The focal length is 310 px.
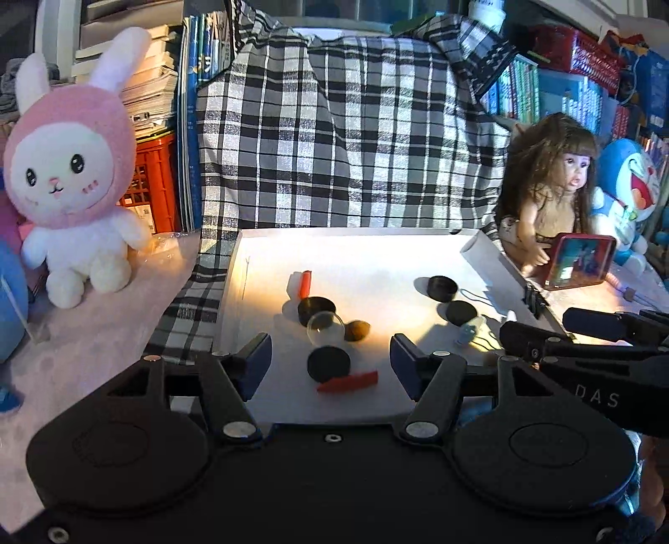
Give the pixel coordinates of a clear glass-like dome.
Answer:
(325, 328)

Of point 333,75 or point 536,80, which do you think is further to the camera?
point 536,80

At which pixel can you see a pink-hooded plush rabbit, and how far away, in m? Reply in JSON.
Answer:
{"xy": [71, 175], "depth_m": 0.203}

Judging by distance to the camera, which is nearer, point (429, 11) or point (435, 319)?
point (435, 319)

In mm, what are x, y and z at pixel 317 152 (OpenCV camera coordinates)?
(-17, -122, 329)

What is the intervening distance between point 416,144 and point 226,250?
10.16 inches

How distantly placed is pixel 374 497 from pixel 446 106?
1.330 feet

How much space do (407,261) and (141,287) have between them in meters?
0.301

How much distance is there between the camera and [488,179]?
368 mm

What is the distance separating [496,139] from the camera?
34.0 cm

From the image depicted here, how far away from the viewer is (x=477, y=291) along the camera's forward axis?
1.046 ft

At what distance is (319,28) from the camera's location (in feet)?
1.637

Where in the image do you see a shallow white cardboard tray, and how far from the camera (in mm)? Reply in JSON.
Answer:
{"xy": [267, 247], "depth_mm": 334}

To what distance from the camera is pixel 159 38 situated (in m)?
0.277

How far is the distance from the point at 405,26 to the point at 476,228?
1.562ft

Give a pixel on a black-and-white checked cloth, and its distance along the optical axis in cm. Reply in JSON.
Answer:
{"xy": [334, 146], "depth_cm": 33.1}

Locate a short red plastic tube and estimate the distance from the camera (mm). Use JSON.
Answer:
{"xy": [349, 381], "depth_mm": 210}

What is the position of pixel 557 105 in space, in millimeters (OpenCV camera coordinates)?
(393, -275, 386)

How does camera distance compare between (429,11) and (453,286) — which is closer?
(453,286)

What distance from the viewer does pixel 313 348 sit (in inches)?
9.68

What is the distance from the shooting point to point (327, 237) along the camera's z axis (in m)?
0.350

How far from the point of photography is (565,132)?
0.989 ft

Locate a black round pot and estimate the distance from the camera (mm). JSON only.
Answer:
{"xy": [316, 309], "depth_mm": 270}
